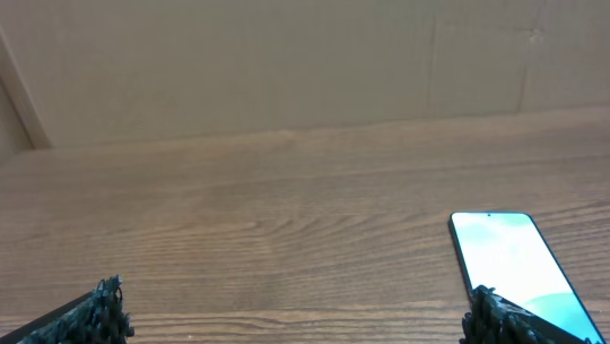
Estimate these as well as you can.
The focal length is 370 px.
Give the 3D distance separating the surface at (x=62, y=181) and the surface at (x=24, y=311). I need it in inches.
About 10.0 in
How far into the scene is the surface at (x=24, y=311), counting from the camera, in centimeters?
About 31.9 cm
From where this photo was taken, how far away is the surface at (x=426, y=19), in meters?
About 0.532 m
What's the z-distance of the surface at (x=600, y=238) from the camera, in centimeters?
About 33.3 cm
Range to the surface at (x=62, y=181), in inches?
About 20.7 in
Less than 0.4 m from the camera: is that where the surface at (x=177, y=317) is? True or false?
True
